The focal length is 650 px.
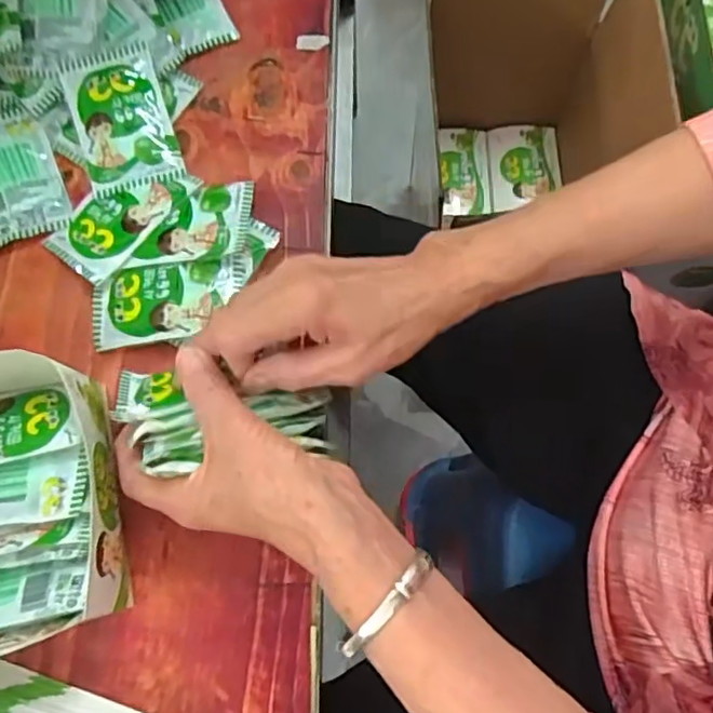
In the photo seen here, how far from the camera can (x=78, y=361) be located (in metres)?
0.437

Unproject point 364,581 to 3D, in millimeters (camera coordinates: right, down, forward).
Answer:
(4, 100, 288)

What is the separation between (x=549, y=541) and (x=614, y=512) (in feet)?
0.466

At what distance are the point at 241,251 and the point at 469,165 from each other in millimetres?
634

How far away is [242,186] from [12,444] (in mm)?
224

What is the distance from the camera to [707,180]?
33.1 centimetres

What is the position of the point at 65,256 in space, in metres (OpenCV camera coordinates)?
(-0.203, -0.070, 0.452)

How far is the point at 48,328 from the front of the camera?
1.444ft

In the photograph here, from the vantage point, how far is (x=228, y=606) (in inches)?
15.35

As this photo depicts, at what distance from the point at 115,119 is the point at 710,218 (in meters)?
0.395

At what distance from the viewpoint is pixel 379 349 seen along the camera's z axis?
334 millimetres

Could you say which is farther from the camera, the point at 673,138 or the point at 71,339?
the point at 71,339

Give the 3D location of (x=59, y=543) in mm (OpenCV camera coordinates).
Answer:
(-160, 101, 348)

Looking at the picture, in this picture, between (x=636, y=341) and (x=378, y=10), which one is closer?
(x=636, y=341)

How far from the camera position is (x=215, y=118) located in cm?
48.9

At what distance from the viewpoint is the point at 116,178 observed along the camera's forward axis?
1.522 ft

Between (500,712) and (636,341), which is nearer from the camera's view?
(500,712)

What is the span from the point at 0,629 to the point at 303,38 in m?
0.444

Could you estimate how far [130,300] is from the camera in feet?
1.429

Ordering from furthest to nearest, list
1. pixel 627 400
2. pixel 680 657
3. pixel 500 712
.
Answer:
pixel 627 400 > pixel 680 657 > pixel 500 712

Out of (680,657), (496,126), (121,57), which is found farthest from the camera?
(496,126)

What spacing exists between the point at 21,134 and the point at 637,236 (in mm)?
432

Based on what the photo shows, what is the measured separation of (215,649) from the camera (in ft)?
1.253
